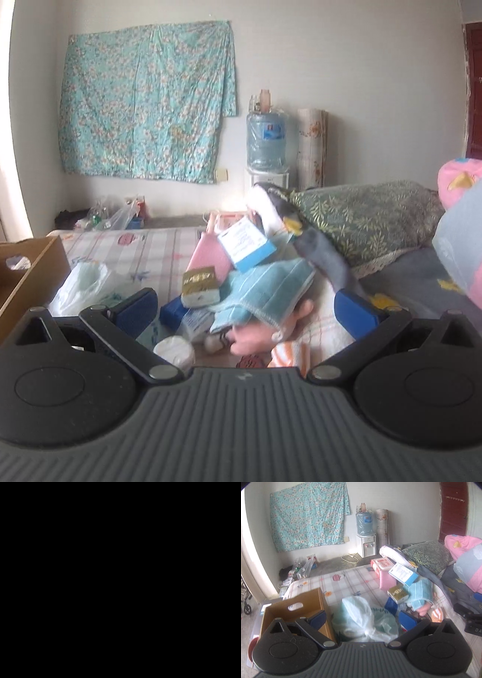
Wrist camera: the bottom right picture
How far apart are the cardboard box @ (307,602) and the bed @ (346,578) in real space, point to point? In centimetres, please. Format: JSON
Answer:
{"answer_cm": 28.1}
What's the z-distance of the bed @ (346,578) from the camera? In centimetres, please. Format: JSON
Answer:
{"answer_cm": 65.5}
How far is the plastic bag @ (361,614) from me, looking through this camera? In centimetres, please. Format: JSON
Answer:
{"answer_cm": 31.9}
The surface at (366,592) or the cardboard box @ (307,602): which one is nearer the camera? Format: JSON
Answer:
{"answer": "cardboard box @ (307,602)"}
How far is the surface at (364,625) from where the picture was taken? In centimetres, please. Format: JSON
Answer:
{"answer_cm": 29.9}
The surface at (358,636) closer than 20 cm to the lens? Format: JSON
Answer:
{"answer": false}
